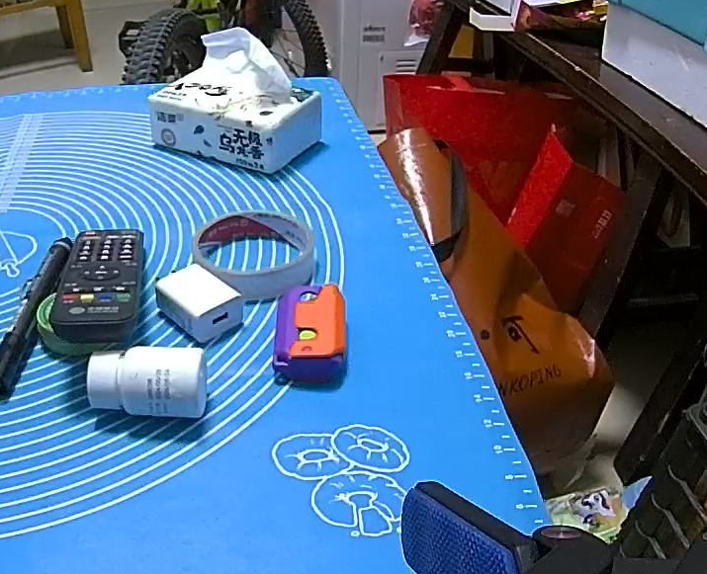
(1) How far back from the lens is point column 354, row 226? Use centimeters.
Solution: That's 56.6cm.
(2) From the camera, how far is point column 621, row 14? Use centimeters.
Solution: 88.0cm.
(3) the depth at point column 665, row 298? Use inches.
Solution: Approximately 35.8in.
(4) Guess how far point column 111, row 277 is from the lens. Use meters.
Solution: Estimated at 0.428m.
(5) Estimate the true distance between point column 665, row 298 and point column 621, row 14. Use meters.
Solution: 0.366m or so.
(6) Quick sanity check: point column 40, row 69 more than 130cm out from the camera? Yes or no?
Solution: yes
